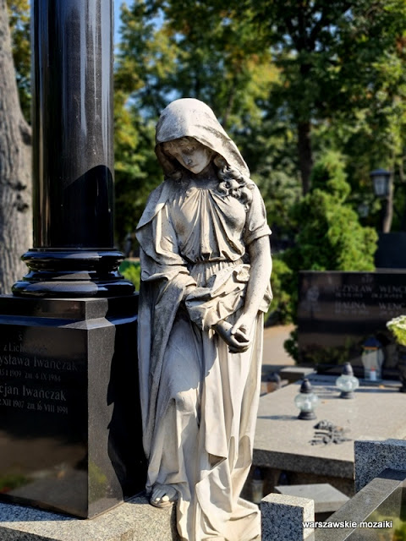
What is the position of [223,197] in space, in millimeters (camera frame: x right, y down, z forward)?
(127, -450, 4285)

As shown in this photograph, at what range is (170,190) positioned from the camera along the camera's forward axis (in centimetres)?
442

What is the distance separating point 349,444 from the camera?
662cm

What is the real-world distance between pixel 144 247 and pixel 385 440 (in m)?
2.10

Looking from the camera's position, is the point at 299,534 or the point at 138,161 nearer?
the point at 299,534

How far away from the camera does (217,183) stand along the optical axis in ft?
14.4

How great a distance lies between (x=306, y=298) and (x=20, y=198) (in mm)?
4894

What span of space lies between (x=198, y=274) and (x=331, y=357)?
24.5 ft

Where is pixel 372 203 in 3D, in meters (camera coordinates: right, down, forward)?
(8.17, -3.24, 33.59)

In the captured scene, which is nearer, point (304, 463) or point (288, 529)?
point (288, 529)

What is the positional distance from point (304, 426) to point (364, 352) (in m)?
3.67

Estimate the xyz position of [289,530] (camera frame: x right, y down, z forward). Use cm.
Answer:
(44, 131, 350)

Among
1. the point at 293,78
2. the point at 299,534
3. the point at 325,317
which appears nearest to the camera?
the point at 299,534

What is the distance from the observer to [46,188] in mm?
4379

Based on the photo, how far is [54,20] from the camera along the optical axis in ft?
14.3

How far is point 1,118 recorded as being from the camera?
10.6 metres

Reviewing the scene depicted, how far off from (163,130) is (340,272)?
299 inches

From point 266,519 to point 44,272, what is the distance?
200 centimetres

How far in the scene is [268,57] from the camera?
23.1m

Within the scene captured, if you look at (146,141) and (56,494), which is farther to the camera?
(146,141)

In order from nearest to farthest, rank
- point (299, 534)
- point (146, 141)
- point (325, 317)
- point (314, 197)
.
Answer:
point (299, 534) < point (325, 317) < point (314, 197) < point (146, 141)

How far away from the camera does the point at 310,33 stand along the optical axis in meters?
20.1

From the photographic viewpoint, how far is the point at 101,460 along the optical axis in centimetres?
406
